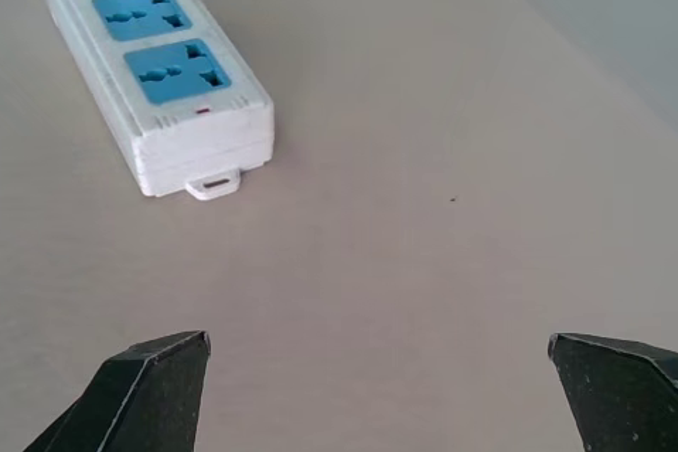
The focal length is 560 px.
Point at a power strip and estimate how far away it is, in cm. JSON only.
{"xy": [188, 111], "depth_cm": 21.7}
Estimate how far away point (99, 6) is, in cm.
24.3
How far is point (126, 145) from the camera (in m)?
0.22
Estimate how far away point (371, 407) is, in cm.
20.1
